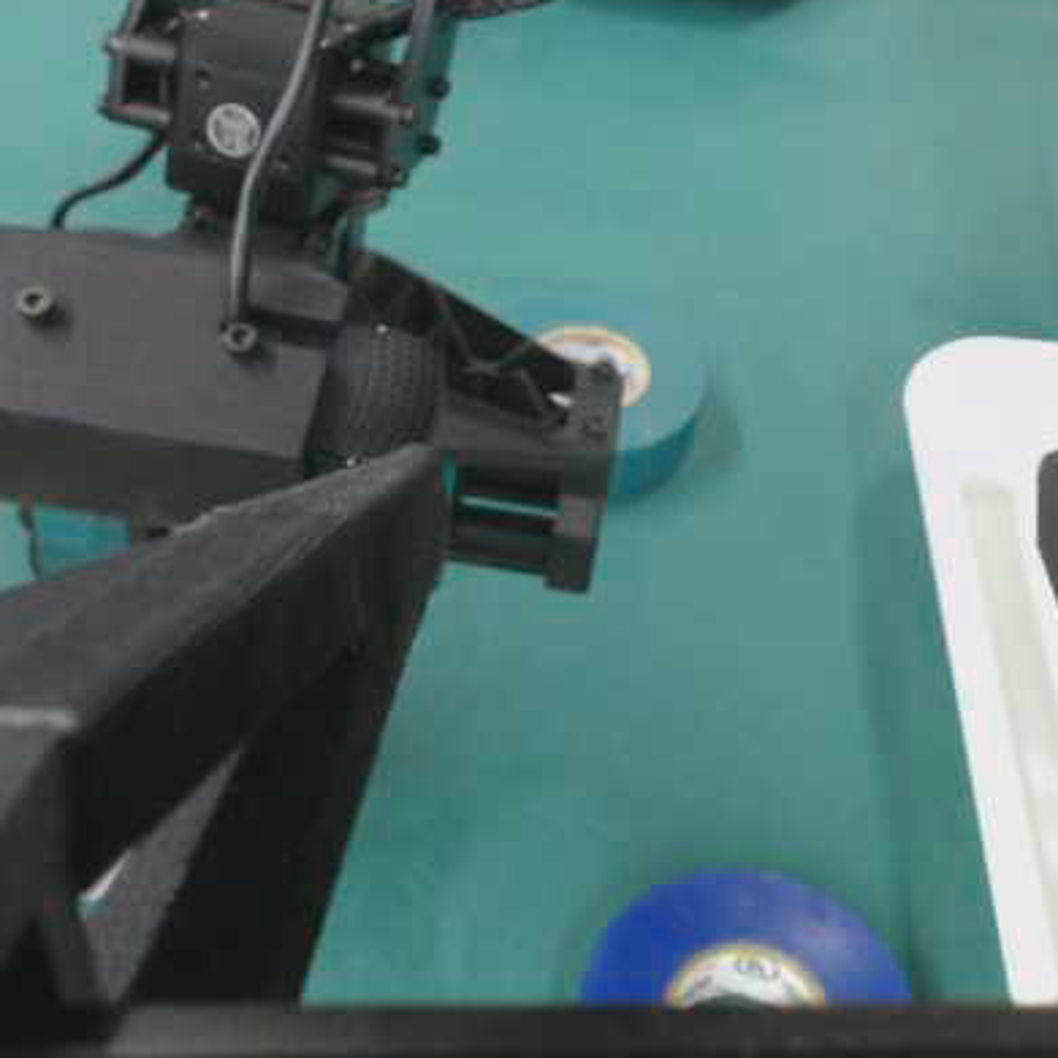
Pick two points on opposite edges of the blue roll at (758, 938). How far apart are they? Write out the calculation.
True size: about 6.1 cm
Endpoints: (597, 942), (876, 936)
Apparent size = sqrt((876 - 597)^2 + (942 - 936)^2) = 279 px
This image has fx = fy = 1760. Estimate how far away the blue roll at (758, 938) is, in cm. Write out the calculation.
Depth = focal length * true size / apparent size = 1760 * 6.1 / 279 = 38.5 cm
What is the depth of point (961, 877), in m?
0.419
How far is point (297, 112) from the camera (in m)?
0.295
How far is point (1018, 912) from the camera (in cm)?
37.2
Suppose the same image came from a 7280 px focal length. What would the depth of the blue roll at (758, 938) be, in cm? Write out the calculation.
Depth = focal length * true size / apparent size = 7280 * 6.1 / 279 = 159.2 cm
